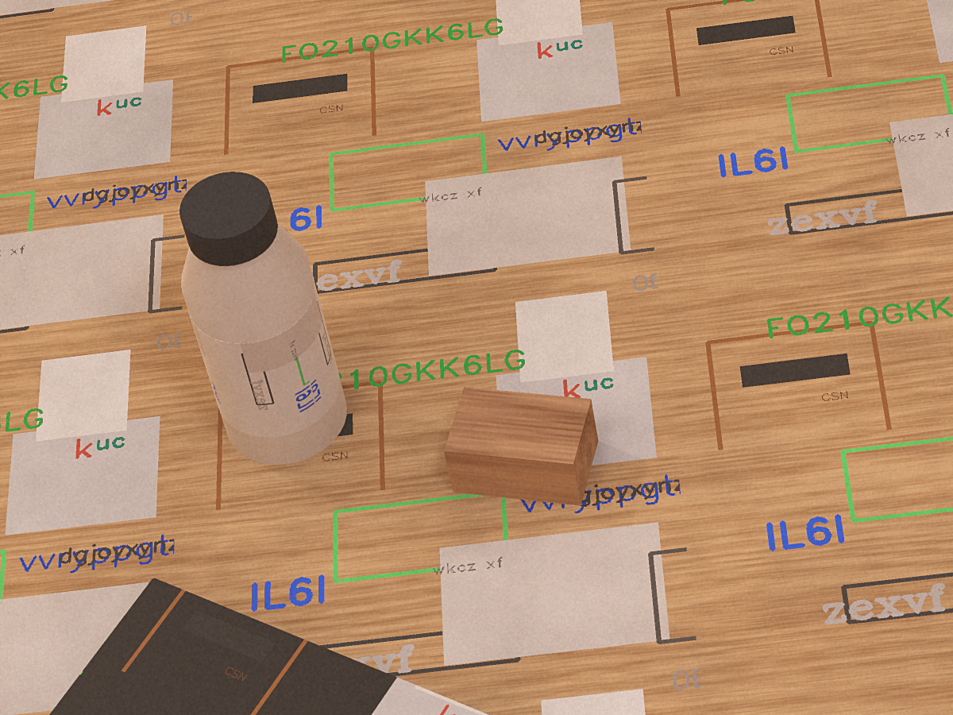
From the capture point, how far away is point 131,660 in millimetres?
976

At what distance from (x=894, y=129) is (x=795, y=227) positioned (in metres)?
0.059

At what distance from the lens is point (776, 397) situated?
3.407 ft

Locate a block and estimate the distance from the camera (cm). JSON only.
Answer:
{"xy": [522, 446], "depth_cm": 101.1}

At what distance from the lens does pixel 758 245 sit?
1086 mm

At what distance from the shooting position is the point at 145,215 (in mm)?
1139

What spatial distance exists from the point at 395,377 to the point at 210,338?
8.7 centimetres

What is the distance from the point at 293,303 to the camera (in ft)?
3.277

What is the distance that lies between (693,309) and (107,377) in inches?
8.29

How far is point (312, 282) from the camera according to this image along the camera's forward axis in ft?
3.319

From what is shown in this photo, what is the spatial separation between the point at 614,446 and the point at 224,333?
0.140m

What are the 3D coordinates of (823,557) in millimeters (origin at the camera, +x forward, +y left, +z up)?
(991, -113, -65)

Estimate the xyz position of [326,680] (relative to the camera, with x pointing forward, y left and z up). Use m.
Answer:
(0.960, 0.048, -0.102)

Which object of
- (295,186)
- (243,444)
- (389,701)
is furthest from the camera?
(295,186)

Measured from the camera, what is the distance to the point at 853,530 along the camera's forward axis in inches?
39.24

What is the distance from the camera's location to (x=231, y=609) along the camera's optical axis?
38.74 inches

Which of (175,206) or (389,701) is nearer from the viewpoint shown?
(389,701)
